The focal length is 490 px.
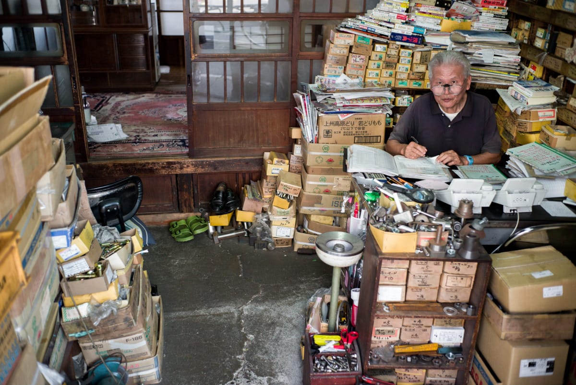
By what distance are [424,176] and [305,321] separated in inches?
47.8

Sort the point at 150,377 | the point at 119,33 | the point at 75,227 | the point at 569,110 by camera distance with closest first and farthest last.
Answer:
the point at 75,227 < the point at 150,377 < the point at 569,110 < the point at 119,33

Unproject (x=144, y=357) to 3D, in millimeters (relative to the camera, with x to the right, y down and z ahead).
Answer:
(-730, 839, 2508)

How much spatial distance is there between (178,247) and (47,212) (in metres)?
2.21

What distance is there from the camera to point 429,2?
12.4ft

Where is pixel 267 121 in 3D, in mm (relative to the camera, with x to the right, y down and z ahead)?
(-178, -606, 4203)

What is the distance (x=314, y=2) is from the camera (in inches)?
154

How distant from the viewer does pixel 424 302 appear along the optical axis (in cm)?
216

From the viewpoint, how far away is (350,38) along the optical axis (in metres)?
3.77

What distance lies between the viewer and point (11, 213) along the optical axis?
1458 millimetres

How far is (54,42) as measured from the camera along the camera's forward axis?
12.3 feet

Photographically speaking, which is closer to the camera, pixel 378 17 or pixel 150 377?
pixel 150 377

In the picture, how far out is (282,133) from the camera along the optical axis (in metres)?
4.27

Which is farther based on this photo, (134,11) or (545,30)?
(134,11)

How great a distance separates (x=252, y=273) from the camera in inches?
142

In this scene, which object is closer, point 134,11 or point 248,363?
point 248,363

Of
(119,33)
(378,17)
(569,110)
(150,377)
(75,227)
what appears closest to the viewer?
(75,227)

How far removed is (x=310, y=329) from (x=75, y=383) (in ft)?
3.79

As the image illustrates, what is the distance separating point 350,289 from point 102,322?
1319mm

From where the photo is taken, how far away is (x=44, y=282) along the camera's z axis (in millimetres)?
1844

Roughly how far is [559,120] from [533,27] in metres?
0.79

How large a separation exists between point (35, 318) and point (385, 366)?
4.74 feet

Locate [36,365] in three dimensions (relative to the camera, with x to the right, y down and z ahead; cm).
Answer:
(-82, 56, 161)
